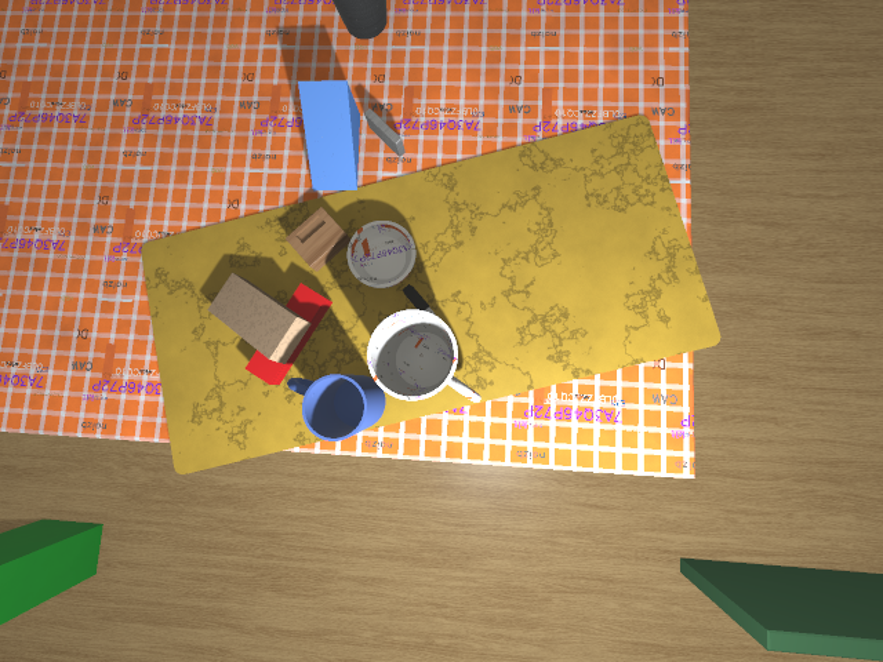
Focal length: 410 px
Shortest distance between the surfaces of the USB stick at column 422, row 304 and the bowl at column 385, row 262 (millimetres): 10 millimetres
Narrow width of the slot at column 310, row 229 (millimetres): 15 millimetres
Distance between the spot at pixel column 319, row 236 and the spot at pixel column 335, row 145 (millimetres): 120 millimetres
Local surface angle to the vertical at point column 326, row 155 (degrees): 59°
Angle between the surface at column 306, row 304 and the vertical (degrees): 90°
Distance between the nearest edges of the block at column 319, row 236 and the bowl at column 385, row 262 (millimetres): 8 millimetres
